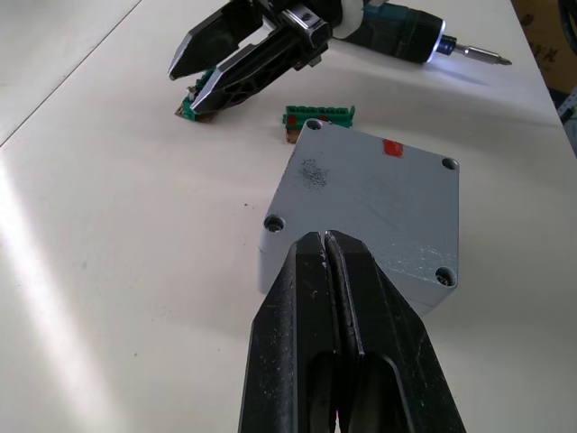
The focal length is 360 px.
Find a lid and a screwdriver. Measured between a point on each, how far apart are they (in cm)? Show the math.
Lid: pixel (379, 203), depth ≈ 15.1 cm
Screwdriver: pixel (397, 34), depth ≈ 29.5 cm
Offset in the image plane ≈ 15.5 cm
Depth offset = 29.5 - 15.1 = 14.4 cm
Straight-line distance = sqrt(offset in the image plane^2 + depth offset^2) = sqrt(15.5^2 + 14.4^2) = 21.2 cm
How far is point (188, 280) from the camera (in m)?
0.18
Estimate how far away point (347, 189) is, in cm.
15.5
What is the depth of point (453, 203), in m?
0.15
